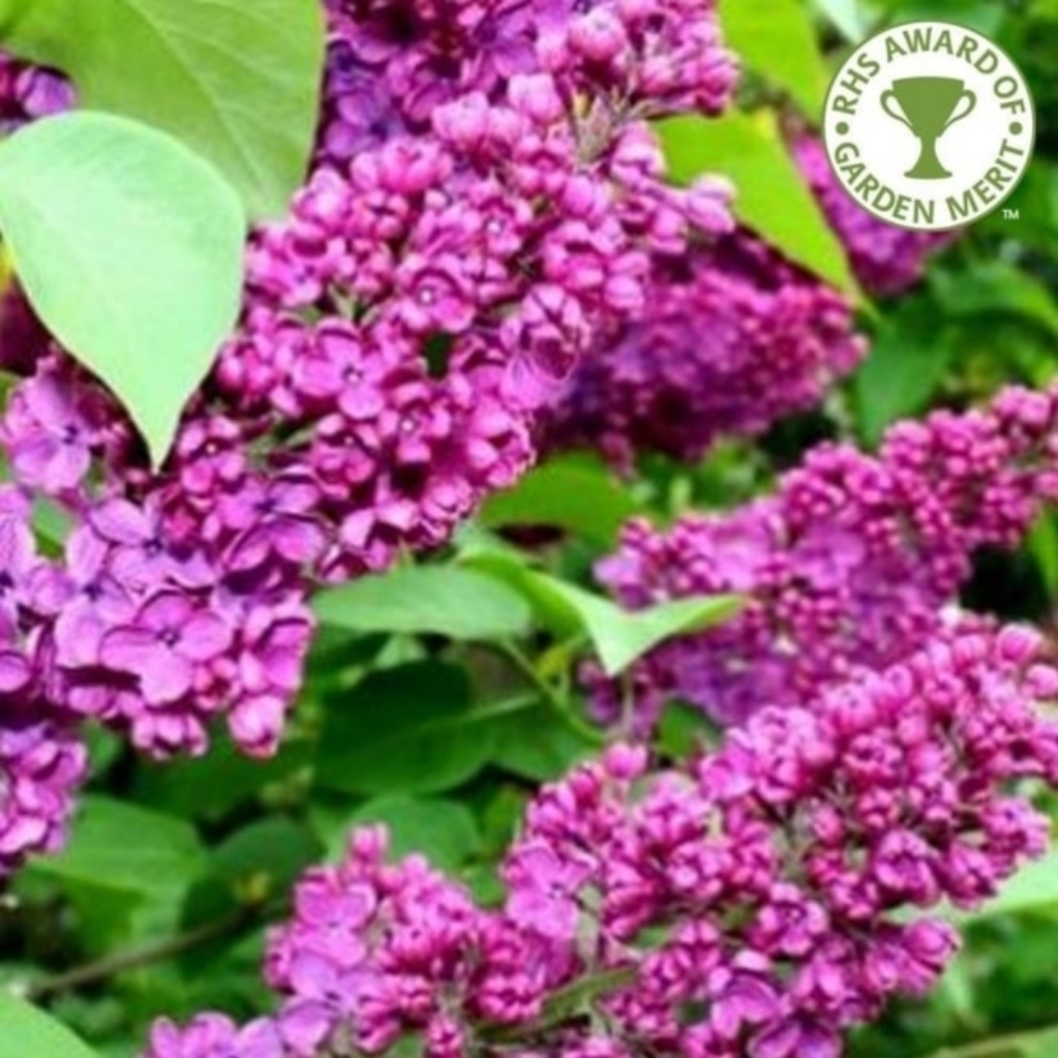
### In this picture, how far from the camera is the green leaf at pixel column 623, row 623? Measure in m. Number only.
1.34

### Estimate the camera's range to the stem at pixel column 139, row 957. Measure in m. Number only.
1.58

